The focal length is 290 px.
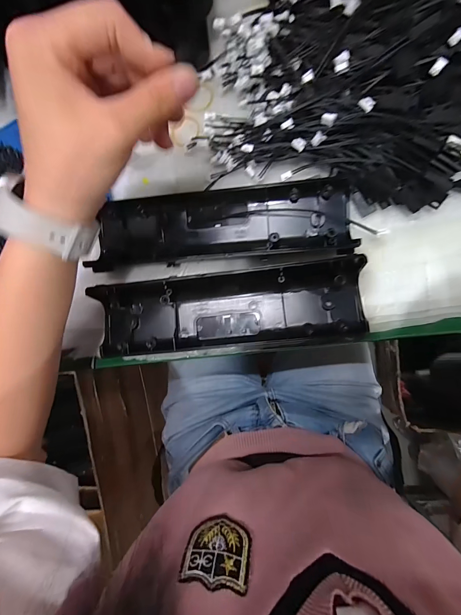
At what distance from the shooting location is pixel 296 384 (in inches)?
19.09

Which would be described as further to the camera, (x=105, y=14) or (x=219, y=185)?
(x=219, y=185)

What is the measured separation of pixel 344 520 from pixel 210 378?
0.302m

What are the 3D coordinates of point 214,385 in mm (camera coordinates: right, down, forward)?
(-26, 130, 488)

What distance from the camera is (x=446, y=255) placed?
26.4 centimetres

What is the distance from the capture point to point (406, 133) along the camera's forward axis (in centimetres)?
24.1

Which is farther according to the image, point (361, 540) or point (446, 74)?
point (446, 74)

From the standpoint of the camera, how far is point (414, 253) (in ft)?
0.877

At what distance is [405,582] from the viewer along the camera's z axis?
173mm

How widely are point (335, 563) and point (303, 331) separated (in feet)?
0.526

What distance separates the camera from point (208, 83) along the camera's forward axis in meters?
0.299

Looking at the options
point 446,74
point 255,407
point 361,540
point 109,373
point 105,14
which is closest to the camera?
point 105,14

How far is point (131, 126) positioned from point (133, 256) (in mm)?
159

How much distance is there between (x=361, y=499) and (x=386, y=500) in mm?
25

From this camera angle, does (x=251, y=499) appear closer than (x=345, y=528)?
No

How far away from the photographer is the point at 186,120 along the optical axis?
30.0 cm

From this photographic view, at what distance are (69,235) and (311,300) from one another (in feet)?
0.656

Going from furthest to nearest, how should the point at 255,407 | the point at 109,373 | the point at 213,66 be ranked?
1. the point at 109,373
2. the point at 255,407
3. the point at 213,66

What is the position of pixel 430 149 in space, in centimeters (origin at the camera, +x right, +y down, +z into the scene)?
(16.4, -13.0, 24.0)

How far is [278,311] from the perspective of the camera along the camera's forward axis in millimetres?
277

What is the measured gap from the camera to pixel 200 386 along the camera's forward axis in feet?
1.572

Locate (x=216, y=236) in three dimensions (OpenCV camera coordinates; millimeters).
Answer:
(-14, -71, 293)

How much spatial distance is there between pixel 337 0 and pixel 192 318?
293 millimetres
